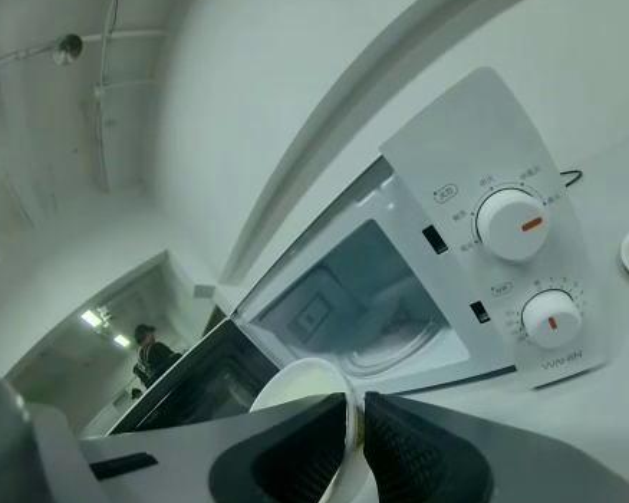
* **the surface at [230, 165] range from camera:** 52 inches
* **depth at the surface at [332, 303]:** 21 inches
* **3D distance between the surface at [201, 199] and the surface at [415, 444]:** 76 inches
* **estimated depth of the surface at [201, 199]:** 66 inches
* **the surface at [385, 109] z distance from camera:** 33 inches
* **line length the surface at [385, 109] to the surface at [230, 165]:** 37 inches
